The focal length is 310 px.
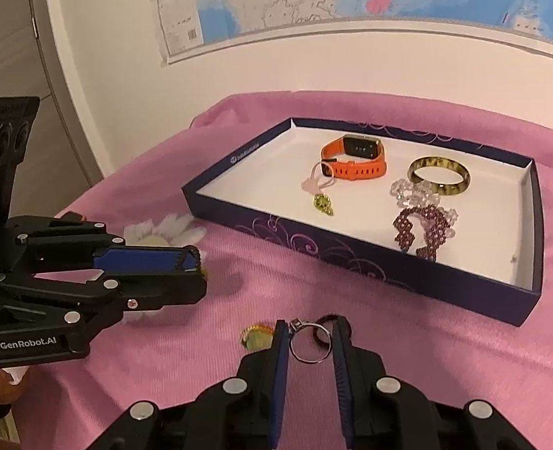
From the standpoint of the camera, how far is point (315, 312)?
179mm

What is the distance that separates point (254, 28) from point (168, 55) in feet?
0.911

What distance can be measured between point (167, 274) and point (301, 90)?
414 millimetres

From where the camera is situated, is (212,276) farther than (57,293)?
Yes

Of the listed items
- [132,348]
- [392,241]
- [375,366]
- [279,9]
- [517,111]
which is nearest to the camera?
[375,366]

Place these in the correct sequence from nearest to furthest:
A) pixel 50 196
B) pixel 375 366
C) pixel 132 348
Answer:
1. pixel 375 366
2. pixel 132 348
3. pixel 50 196

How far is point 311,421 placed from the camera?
12.6cm

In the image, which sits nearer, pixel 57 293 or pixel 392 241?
pixel 57 293

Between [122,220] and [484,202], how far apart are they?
1.260ft

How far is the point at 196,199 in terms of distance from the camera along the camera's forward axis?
276 millimetres

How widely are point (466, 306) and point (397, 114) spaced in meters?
0.292

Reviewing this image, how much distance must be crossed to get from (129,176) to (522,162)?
52.1 cm

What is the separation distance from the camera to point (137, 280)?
0.438ft

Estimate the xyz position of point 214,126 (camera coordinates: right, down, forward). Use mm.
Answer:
(-120, -187, 549)

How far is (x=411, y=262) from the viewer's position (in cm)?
16.0

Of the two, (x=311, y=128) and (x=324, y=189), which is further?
(x=311, y=128)

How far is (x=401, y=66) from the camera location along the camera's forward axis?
0.341m

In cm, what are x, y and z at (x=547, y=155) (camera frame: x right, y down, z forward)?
(31.4, -9.5, 24.5)

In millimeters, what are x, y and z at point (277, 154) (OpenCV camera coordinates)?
(0, -87, 368)

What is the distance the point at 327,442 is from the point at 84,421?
0.517 ft

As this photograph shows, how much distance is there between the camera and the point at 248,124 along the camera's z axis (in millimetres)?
516

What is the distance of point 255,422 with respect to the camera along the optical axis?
0.217 ft

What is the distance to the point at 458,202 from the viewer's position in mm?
230
